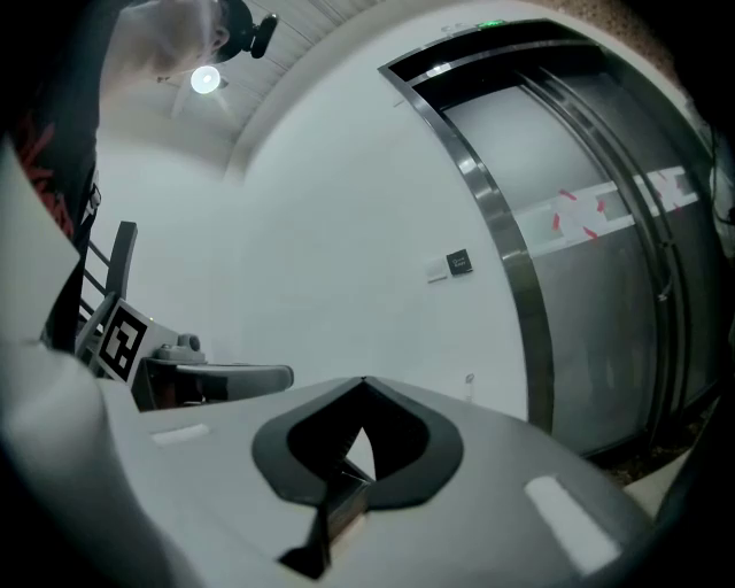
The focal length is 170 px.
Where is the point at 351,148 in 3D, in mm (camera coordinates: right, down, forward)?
(-113, -987, 989)

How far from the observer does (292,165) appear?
135.2 centimetres

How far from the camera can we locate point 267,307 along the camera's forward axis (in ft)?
4.649

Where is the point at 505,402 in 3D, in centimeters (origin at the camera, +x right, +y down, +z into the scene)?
(54.2, 43.6, 50.8)

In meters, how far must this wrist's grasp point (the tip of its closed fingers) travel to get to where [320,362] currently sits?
1.050

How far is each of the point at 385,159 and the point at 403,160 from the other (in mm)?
123

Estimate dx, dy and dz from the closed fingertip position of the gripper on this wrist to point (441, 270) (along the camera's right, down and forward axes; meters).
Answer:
(0.313, -0.144, 0.585)

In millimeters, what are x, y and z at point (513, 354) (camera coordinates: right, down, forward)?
(545, 233, 518)

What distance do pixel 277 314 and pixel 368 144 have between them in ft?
4.632

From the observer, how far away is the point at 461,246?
65.0 cm

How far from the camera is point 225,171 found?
200.2 centimetres

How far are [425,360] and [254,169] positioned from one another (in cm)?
316.5

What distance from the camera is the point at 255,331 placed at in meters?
1.529

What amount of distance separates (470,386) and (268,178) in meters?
2.507

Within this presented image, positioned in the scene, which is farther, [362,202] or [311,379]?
[311,379]

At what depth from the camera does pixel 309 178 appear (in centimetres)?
118.9

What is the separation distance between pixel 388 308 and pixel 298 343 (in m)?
0.747

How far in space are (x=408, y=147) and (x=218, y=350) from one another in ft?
10.034

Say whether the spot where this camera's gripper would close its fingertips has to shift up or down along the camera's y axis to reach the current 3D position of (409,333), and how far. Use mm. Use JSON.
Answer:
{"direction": "down", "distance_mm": 132}

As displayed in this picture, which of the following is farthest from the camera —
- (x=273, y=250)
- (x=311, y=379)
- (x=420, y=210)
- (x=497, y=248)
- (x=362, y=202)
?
(x=273, y=250)

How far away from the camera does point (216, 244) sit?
1964 mm

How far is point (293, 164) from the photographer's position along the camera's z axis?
134.2cm

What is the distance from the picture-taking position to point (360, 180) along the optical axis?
0.935m

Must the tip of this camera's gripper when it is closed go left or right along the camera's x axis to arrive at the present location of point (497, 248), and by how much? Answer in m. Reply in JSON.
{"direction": "right", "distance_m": 0.491}

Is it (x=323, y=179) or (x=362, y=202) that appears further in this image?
(x=323, y=179)

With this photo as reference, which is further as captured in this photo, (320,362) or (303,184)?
(303,184)

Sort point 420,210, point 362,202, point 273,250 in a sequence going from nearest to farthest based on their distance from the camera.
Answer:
1. point 420,210
2. point 362,202
3. point 273,250
